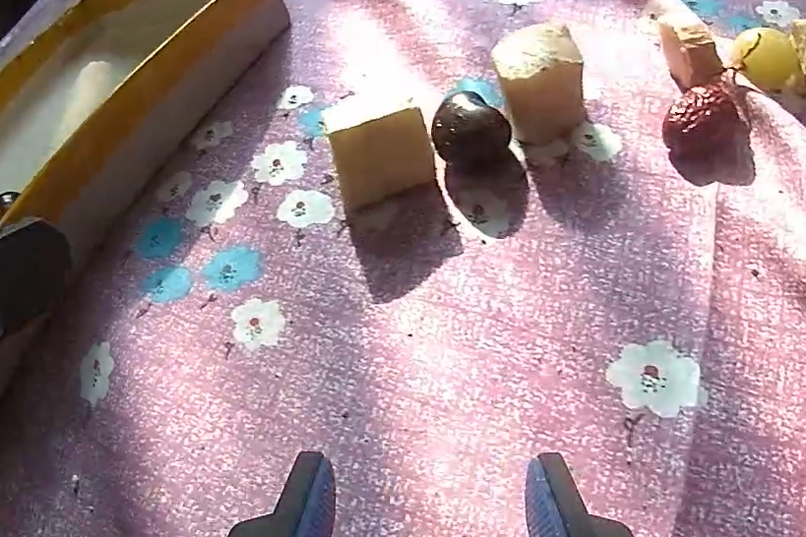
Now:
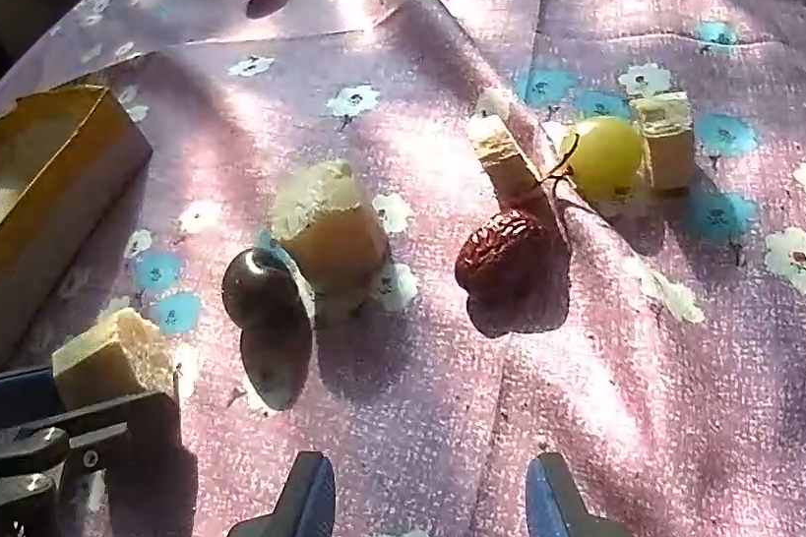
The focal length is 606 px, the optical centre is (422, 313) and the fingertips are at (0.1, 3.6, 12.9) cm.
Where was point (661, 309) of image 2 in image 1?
out of view
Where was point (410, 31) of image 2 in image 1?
out of view
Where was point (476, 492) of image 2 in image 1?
[708, 307]
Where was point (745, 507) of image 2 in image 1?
out of view
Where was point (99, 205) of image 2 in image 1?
[239, 65]
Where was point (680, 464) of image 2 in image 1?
out of view
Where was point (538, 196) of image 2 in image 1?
[719, 82]
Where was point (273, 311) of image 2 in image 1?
[482, 152]
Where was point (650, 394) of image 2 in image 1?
out of view
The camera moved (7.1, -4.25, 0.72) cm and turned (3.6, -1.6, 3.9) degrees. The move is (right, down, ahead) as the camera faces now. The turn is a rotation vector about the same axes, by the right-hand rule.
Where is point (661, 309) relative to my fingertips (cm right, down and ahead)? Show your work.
Same point in image 1: out of view, so can't triangulate
Depth by eye ≈ 14.5 cm
Right of the camera ≈ 6.0 cm
Down from the camera ≈ -0.1 cm
From the fingertips = (right, down, depth) - fingertips = (6.0, -0.1, 14.5) - (0.1, 3.6, 12.9) = (5.9, -3.7, 1.6) cm
Between the fingers? no
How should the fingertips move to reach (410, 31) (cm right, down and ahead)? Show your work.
Same point in image 1: out of view, so can't triangulate
Depth by eye ≈ 25.3 cm
Right of the camera ≈ -0.5 cm
Down from the camera ≈ -12.8 cm
From the fingertips = (right, down, depth) - fingertips = (-0.5, -12.8, 25.3) - (0.1, 3.6, 12.9) = (-0.6, -16.4, 12.4) cm
Between the fingers? no
